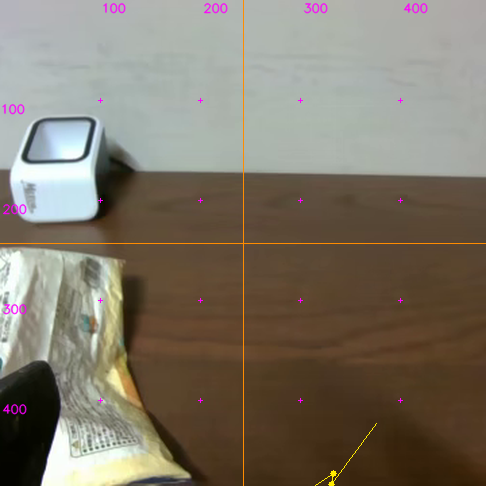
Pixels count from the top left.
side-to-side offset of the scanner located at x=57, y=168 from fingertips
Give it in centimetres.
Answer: 22.7cm left.
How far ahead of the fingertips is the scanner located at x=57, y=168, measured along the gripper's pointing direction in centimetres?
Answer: 36.8cm.
